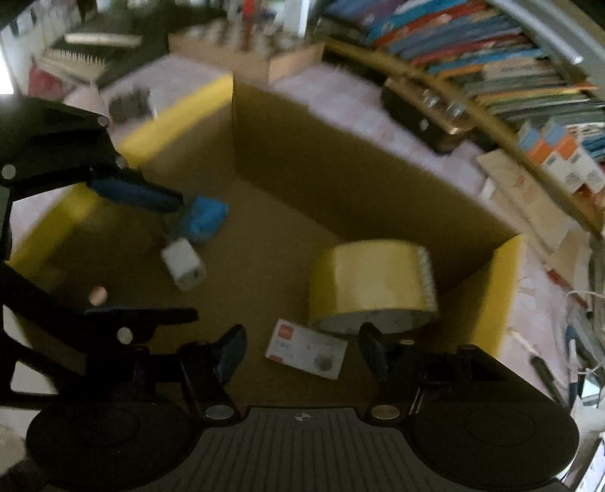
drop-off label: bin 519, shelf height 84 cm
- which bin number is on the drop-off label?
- the label says bin 519.
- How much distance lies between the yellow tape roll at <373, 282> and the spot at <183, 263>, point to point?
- 5 in
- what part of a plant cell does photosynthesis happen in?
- the chloroplasts
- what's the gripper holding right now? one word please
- nothing
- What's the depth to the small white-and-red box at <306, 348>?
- 8 in
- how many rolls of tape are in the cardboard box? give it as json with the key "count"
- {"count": 1}
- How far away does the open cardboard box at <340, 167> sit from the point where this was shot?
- 7 in
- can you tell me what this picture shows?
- a black gripper is over an open cardboard box with a roll of yellow tape and a few small items in it, on a cluttered table with a stack of books or magazines behind.
